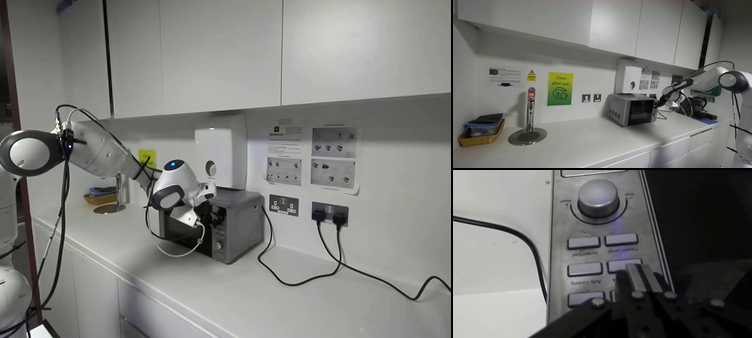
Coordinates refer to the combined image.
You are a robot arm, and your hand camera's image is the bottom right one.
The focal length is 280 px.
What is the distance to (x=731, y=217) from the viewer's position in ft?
0.679

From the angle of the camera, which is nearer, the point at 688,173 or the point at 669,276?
the point at 669,276

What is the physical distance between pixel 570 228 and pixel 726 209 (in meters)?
0.117

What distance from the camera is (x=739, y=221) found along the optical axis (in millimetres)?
206

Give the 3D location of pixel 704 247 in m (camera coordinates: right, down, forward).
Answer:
(0.069, -0.004, 0.194)

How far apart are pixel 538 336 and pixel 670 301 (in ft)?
0.194

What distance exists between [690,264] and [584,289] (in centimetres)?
7.1

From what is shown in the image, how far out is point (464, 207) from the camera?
327 mm

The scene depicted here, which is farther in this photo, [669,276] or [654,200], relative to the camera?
[654,200]

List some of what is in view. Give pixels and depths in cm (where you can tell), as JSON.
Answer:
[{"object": "round knob", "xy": [597, 197], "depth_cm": 20.6}, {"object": "button", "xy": [620, 265]}]

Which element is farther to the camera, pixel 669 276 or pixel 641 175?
pixel 641 175

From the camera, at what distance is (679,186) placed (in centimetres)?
22.5

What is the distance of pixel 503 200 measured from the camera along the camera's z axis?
12.67 inches

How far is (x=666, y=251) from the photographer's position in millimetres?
192

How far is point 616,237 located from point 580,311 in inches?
3.63

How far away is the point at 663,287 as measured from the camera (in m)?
0.142

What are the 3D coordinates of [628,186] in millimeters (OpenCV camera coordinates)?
(21, -55, 226)

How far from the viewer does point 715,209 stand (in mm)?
212
